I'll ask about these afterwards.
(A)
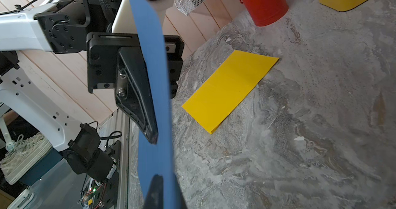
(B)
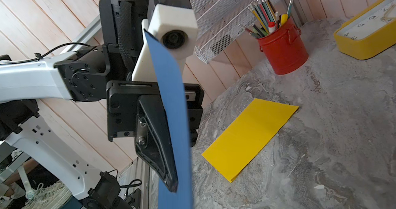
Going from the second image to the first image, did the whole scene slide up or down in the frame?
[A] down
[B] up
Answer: [B] up
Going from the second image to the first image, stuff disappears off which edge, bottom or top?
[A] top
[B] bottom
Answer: [A] top
